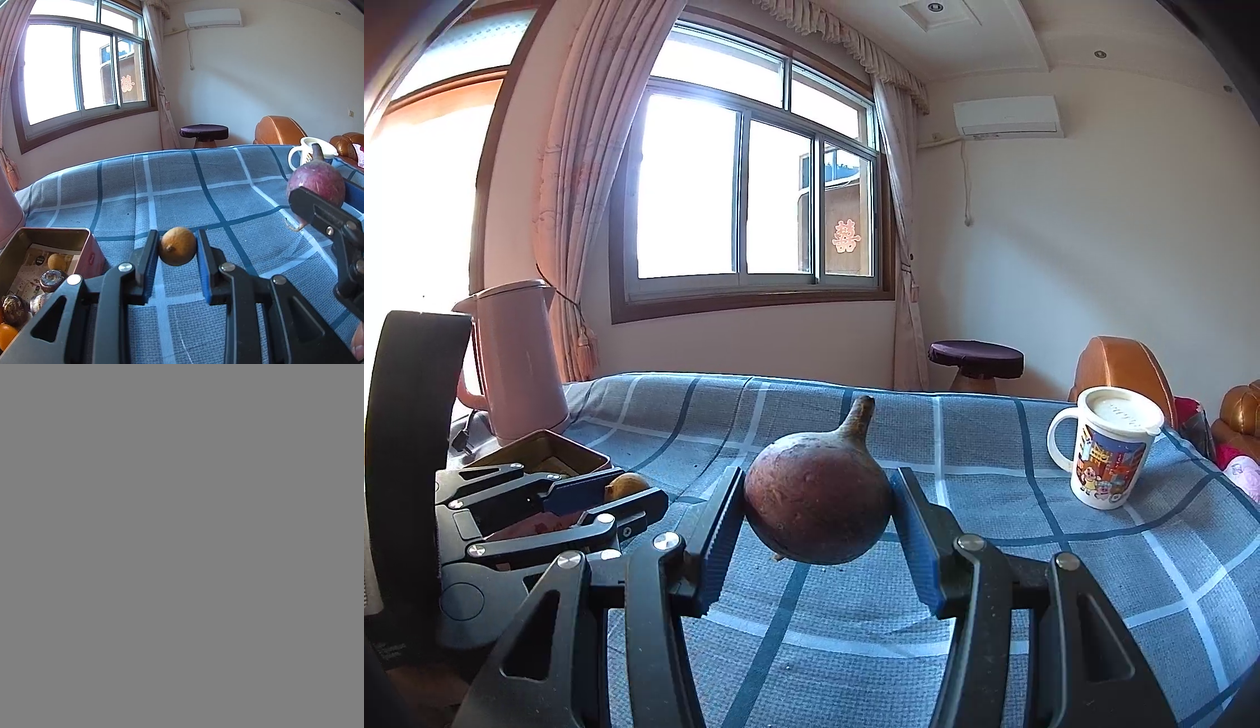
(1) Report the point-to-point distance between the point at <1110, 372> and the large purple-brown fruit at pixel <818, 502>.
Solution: 126.1 cm
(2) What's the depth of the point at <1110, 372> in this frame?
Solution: 85.1 cm
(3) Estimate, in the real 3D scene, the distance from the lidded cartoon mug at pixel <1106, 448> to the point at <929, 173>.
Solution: 262.9 cm
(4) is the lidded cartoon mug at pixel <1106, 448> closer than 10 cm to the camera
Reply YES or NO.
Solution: NO
